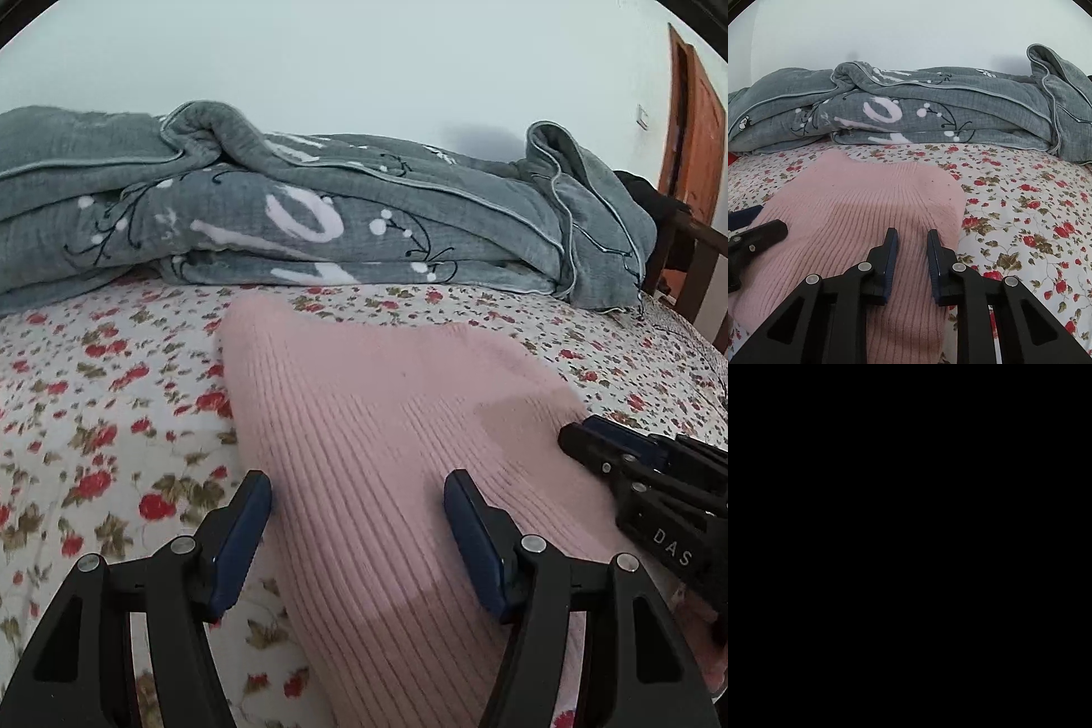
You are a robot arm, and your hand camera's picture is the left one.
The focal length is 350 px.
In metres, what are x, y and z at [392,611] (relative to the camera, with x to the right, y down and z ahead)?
(0.009, 0.071, 0.081)

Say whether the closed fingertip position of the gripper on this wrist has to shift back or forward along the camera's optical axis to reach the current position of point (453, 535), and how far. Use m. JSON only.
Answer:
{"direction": "back", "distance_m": 0.028}

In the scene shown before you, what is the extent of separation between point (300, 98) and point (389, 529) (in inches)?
29.83

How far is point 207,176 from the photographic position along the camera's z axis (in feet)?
1.045

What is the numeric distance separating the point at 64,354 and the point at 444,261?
1.542ft

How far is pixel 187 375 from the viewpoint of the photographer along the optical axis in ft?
0.749

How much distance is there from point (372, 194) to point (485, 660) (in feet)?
1.444

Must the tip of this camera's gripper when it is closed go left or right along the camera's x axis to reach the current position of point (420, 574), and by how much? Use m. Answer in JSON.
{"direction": "right", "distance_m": 0.021}

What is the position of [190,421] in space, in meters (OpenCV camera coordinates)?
(-0.105, 0.033, 0.189)

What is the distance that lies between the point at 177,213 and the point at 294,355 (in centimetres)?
25.0

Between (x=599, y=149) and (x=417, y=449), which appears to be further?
(x=599, y=149)

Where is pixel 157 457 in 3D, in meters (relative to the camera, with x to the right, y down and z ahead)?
(-0.113, 0.049, 0.160)

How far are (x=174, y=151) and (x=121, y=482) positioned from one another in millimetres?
399

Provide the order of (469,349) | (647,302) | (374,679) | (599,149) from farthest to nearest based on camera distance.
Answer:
1. (599,149)
2. (647,302)
3. (469,349)
4. (374,679)

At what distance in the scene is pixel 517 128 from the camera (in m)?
0.697

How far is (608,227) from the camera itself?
0.485 m

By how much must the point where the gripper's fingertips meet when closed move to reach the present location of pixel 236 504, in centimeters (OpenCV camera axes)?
(-3.4, -0.4, -3.7)

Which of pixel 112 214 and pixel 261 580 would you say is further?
pixel 112 214

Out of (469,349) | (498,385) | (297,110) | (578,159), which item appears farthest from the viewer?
(297,110)

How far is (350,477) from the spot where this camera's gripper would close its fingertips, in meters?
0.006

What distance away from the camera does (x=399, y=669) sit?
0.067 metres

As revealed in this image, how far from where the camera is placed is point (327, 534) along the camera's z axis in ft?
0.339

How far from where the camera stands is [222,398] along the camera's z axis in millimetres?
214

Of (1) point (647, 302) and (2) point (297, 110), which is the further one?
(1) point (647, 302)

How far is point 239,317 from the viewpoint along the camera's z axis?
231 millimetres

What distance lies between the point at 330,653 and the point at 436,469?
0.081m

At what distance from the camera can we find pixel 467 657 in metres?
0.068
